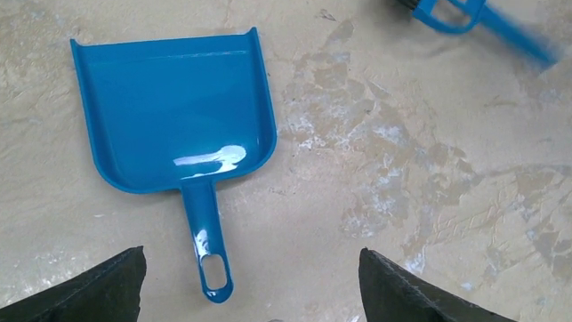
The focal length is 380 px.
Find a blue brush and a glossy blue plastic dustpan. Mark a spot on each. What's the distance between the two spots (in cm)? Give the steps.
Blue brush: at (419, 1), depth ≈ 28.2 cm
Glossy blue plastic dustpan: at (178, 108), depth ≈ 26.4 cm
Gap in the image plane ≈ 19.4 cm
Depth gap = 28.2 - 26.4 = 1.8 cm
Distance = √(gap in the image plane² + depth gap²) = √(19.4² + 1.8²) = 19.5 cm
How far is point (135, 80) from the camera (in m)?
0.260
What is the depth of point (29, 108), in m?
0.246
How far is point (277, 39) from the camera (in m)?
0.290
